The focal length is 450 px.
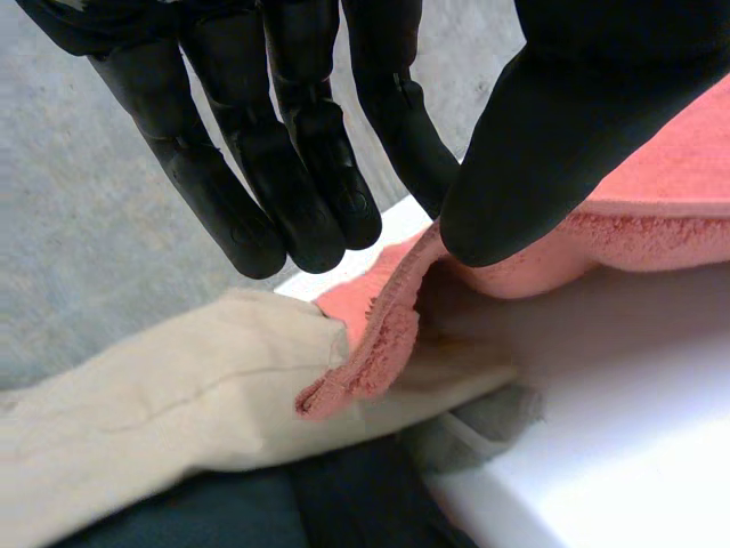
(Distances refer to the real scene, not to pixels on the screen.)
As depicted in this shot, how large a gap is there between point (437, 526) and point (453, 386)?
8.3 cm

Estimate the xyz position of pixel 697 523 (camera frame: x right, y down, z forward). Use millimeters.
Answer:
(126, 94, 169)

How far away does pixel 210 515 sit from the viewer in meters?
0.18

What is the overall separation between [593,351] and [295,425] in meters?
0.17

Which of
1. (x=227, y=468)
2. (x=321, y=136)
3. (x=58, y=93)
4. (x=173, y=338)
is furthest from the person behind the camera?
(x=58, y=93)

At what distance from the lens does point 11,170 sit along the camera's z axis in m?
0.51

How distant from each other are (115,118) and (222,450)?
49.1 cm

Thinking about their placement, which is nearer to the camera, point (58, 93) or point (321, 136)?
point (321, 136)

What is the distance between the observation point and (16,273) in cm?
54.0

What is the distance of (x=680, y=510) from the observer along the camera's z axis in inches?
6.90

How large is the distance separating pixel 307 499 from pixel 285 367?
0.246 ft

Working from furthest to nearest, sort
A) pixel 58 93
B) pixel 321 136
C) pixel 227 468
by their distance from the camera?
pixel 58 93 > pixel 227 468 > pixel 321 136

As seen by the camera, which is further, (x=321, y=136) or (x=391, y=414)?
(x=391, y=414)

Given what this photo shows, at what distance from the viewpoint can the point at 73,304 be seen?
576mm

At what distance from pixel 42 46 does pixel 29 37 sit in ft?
0.04

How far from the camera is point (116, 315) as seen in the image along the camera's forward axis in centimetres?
60.1

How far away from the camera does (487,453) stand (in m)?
0.23

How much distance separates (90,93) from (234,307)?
0.39 m

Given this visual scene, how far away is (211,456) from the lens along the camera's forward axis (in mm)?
198

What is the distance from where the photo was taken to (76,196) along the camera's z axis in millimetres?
543

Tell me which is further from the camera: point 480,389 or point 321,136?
point 480,389

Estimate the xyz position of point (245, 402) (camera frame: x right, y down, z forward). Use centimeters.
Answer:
(-6.1, 6.3, 22.5)

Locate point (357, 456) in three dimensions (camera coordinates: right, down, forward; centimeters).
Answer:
(-0.4, 8.7, 21.8)
